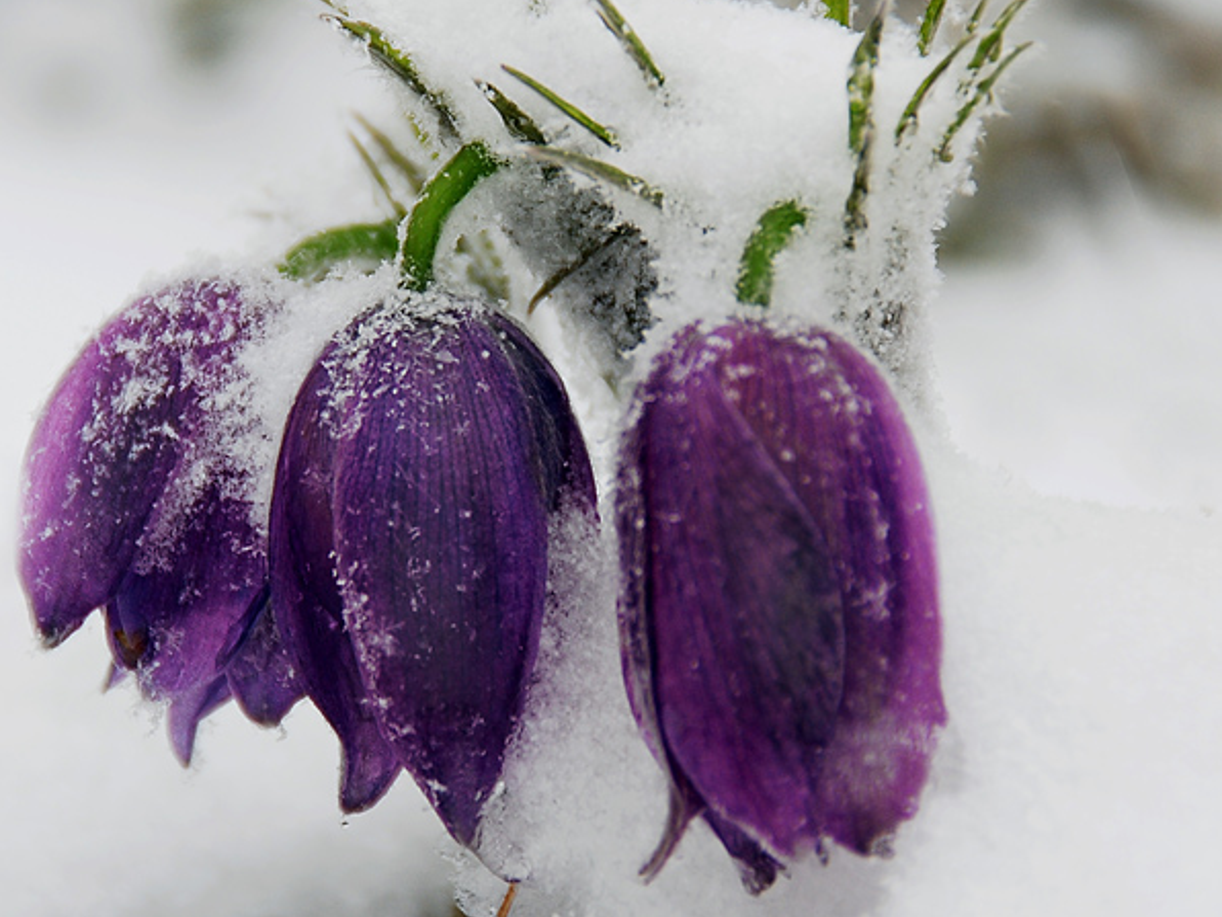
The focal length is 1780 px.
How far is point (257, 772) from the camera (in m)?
0.170
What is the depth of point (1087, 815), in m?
0.116
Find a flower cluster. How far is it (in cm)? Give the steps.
Location: (501, 435)
Endpoints: (173, 739), (1013, 7)
Size in the image = √((1013 - 173)² + (739 - 7)²) = 1114 px
Real size ≈ 7.5 cm
Distance from the camera = focal length · real size / size in the image = 1780 · 7.5 / 1114 = 12.0 cm
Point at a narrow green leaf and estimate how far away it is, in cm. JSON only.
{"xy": [864, 113], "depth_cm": 11.5}
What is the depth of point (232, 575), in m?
0.131
